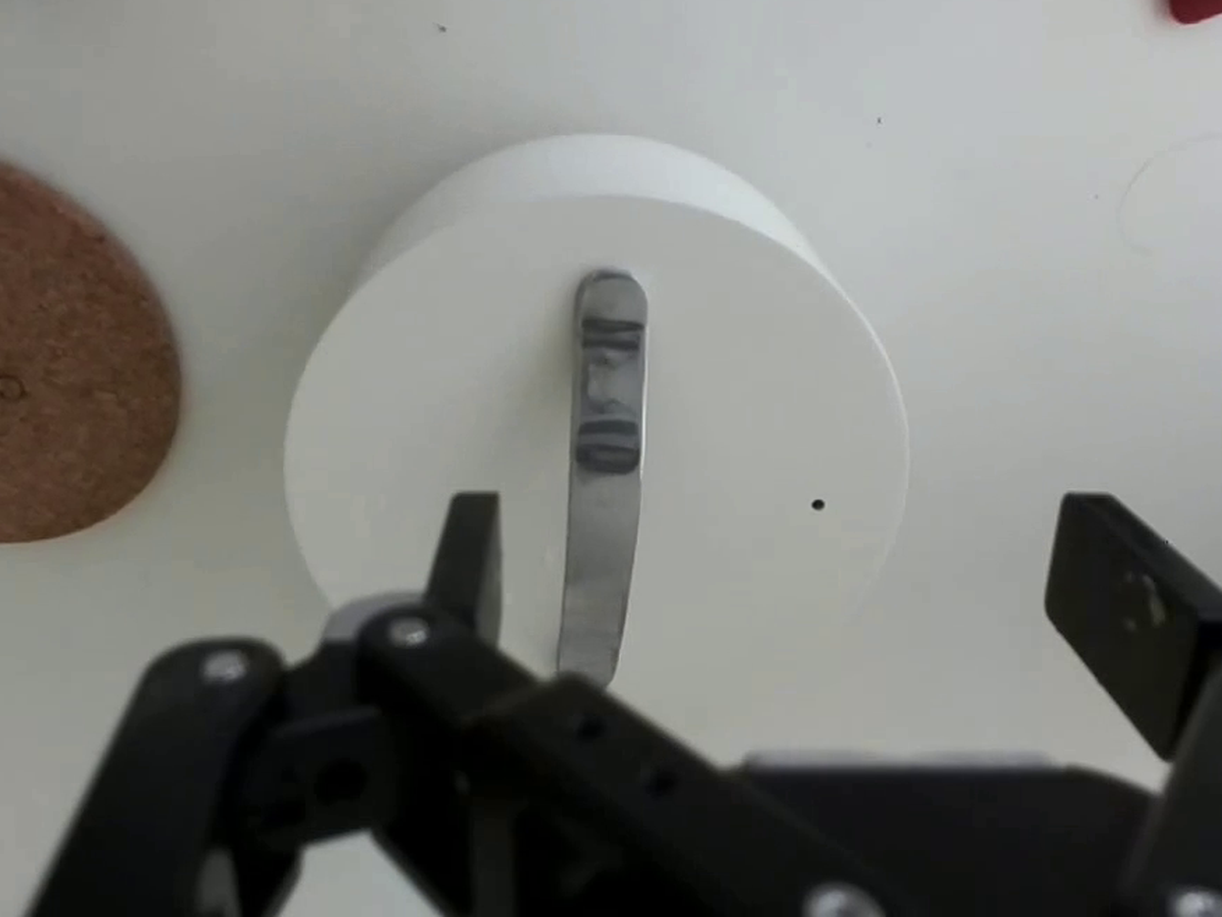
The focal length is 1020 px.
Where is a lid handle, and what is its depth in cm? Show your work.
Pixel: (604, 493)
Opposite edges: (568, 476), (641, 480)
Span in the image = √((641 − 568)² + (480 − 476)²) = 73 px
True span ≈ 2.1 cm
Distance = focal length × true span ÷ span in the image = 1020 × 2.1 ÷ 73 = 29.3 cm
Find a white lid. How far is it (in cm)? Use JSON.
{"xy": [742, 388], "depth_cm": 31.9}
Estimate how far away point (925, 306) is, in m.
0.450
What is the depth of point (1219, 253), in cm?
44.6
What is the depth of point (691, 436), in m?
0.326
